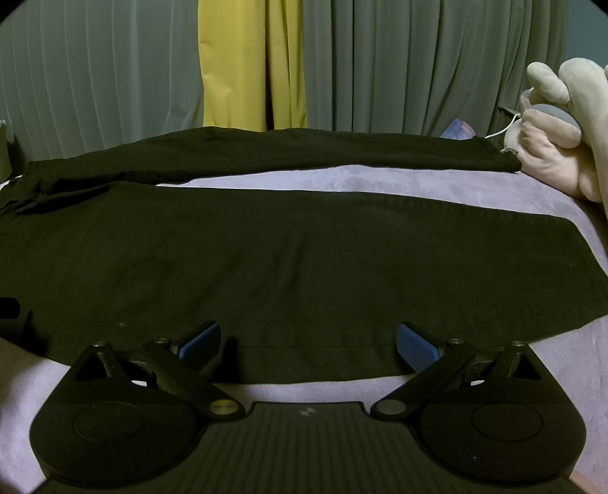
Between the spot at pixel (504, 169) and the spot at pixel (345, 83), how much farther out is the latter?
49.7 cm.
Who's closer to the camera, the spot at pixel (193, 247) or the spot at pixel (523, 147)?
The spot at pixel (193, 247).
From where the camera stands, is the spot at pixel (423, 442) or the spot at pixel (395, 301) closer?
The spot at pixel (423, 442).
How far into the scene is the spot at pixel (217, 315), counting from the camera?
15.7 cm.
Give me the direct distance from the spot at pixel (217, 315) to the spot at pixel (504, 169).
43.7 cm.
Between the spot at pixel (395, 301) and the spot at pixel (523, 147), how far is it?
37.8 cm.
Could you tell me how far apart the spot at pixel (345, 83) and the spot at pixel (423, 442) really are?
103.4 cm.
